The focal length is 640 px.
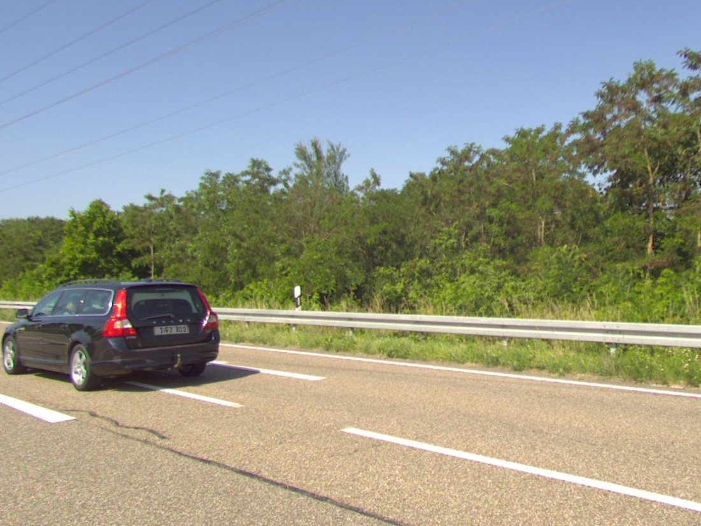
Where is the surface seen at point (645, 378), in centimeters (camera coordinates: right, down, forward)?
(402, 153, 823)

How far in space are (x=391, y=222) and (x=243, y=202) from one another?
11647 mm

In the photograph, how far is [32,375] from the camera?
34.0 feet

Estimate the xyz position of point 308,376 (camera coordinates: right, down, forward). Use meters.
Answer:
(-0.62, 1.69, 9.82)

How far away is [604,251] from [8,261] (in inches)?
1972

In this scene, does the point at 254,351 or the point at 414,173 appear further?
the point at 414,173

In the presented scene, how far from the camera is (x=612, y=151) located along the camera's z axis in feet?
60.0

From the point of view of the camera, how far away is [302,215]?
32.4 m

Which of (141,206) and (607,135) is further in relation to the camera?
(141,206)

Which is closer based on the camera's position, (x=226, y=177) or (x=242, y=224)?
(x=242, y=224)

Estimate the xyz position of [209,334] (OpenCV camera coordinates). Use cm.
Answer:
(-174, 87, 821)

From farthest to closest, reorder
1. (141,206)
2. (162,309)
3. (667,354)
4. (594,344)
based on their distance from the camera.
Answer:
(141,206), (594,344), (667,354), (162,309)

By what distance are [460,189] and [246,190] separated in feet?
52.9

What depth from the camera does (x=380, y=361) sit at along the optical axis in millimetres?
11472

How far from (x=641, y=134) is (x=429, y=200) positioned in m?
9.42

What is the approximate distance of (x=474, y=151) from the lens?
2085 cm

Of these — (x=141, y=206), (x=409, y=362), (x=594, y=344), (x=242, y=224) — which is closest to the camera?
(x=594, y=344)

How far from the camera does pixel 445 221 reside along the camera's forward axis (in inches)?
877

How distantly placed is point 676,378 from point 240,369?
5.72 m

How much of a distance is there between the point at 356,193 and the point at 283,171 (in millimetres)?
5895

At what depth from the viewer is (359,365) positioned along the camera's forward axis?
1099 centimetres

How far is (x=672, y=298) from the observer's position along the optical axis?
44.6 ft

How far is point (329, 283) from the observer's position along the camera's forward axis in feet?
81.3
